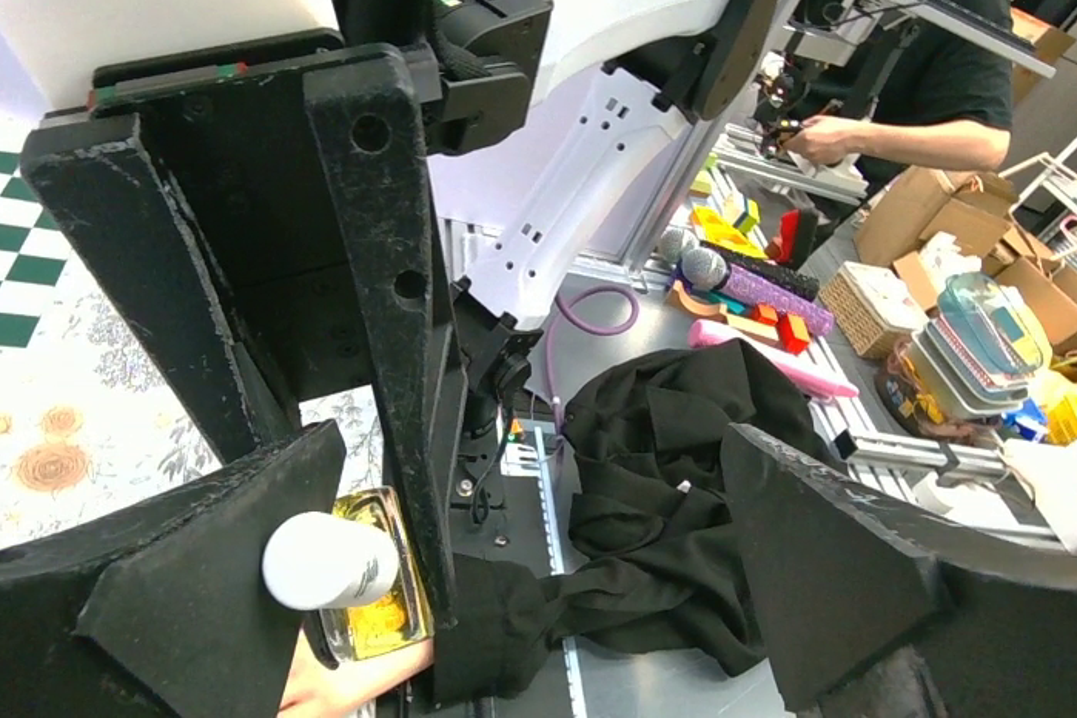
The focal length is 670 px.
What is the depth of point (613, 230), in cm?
87.2
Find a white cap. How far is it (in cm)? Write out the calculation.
Location: (327, 555)
Opposite edges: (326, 513), (334, 607)
Size in pixels = sqrt((334 - 326)**2 + (607 - 513)**2) = 94 px
Actual size ~ 1.6 cm
Depth = focal length * actual size / size in pixels = 670 * 1.6 / 94 = 11.4 cm
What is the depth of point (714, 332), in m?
0.788
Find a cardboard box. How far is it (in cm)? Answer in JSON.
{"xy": [931, 202], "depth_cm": 277.9}
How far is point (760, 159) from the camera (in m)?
1.280
